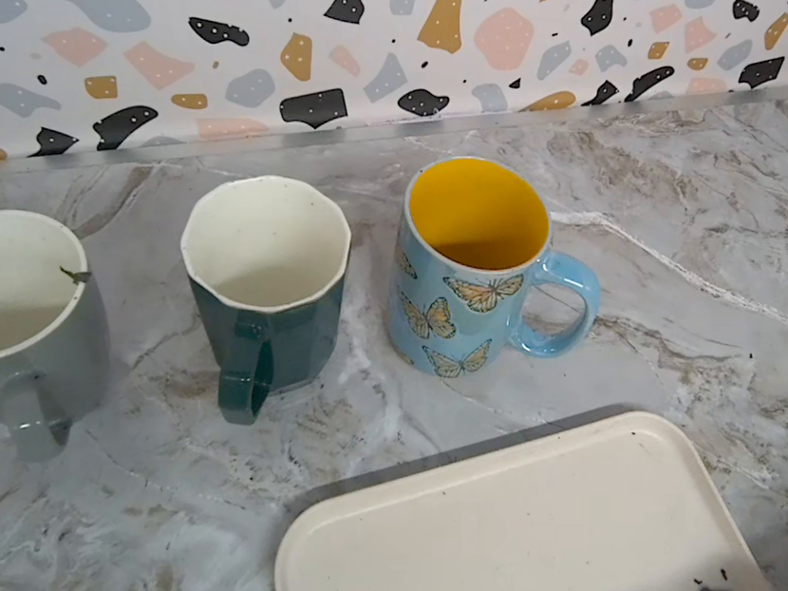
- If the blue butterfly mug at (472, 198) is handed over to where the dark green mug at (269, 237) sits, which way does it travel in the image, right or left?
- left
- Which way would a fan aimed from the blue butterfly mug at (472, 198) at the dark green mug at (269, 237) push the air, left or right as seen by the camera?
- left
